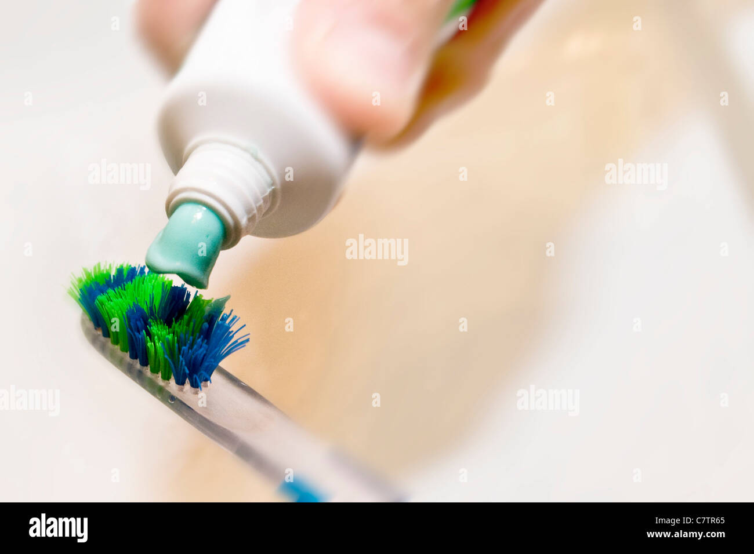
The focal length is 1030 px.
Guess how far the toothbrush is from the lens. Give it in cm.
Around 15.7 cm
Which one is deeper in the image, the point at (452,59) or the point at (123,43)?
The point at (123,43)
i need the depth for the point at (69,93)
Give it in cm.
Around 21.1 cm
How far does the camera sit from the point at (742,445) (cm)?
Around 19.3 cm
